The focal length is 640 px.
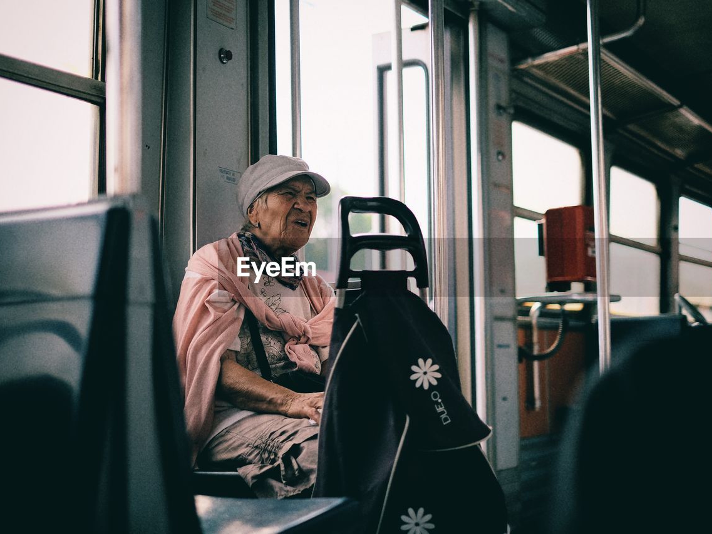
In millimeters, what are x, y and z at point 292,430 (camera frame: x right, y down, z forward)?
(-163, 416, 1614)

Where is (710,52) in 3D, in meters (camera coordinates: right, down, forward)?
(2.57, -1.56, 4.70)

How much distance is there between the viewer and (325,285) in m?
2.23

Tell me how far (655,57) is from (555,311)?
2.05 meters

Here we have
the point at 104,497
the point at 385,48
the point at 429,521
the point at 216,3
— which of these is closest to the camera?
the point at 104,497

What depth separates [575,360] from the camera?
5.07 metres

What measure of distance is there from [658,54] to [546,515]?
5038 mm

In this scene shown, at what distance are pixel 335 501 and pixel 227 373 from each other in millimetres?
869

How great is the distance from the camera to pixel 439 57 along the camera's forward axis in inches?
88.9

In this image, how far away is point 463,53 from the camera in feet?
11.8

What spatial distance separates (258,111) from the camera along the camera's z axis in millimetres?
2228

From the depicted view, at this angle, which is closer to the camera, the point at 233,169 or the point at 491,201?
the point at 233,169

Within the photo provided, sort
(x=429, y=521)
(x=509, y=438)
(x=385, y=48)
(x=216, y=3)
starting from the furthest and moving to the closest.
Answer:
(x=509, y=438)
(x=385, y=48)
(x=216, y=3)
(x=429, y=521)

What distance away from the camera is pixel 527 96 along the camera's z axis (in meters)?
4.37

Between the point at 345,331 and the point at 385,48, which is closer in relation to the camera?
the point at 345,331

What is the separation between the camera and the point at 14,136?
5.18 ft

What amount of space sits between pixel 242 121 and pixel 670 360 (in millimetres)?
1929

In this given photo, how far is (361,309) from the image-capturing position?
4.81 ft

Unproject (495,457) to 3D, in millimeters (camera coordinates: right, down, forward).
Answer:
(725, 994, 3344)

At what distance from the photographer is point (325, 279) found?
2.33 metres

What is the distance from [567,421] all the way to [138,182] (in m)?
1.53

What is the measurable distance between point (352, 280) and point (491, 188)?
162 cm

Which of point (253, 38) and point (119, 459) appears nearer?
point (119, 459)
